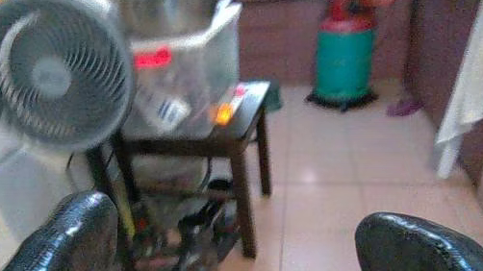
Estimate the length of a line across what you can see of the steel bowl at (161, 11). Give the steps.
Actual size ≈ 22.4 cm
Edge pixels: (122, 20), (217, 0)
Apparent size = √((217 − 122)² + (20 − 0)²) = 97 px
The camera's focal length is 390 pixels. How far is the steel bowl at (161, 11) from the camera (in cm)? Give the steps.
Distance = focal length × actual size ÷ apparent size = 390 × 22.4 ÷ 97 = 90.1 cm
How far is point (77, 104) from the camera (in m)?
0.623
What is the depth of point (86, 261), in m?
0.077
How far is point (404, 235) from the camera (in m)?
0.083
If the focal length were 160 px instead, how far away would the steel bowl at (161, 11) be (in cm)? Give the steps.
Distance = focal length × actual size ÷ apparent size = 160 × 22.4 ÷ 97 = 36.9 cm
